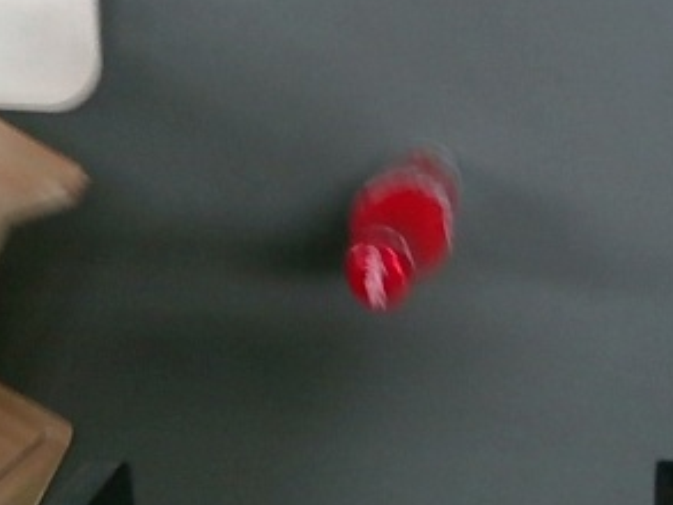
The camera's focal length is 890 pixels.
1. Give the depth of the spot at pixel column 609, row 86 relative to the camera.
I'd say 522 millimeters.
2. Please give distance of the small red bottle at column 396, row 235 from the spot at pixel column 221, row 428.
That's roughly 295 millimeters.
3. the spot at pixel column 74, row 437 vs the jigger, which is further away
No jigger in view, so I can't say.
